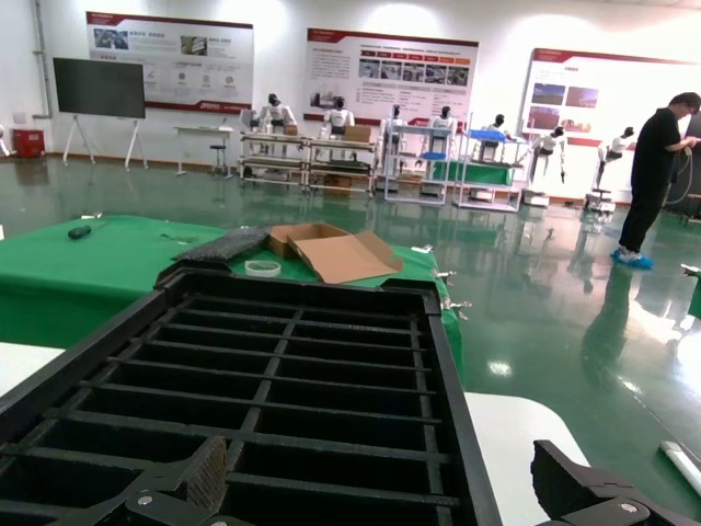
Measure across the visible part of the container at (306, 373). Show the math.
Actual size ~ 33.2 cm
Edge pixels: (9, 393), (462, 393)
Size in pixels = 462 - 9 = 453 px
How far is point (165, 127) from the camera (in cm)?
675.8
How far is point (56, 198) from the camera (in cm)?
457.3
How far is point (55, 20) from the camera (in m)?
6.10
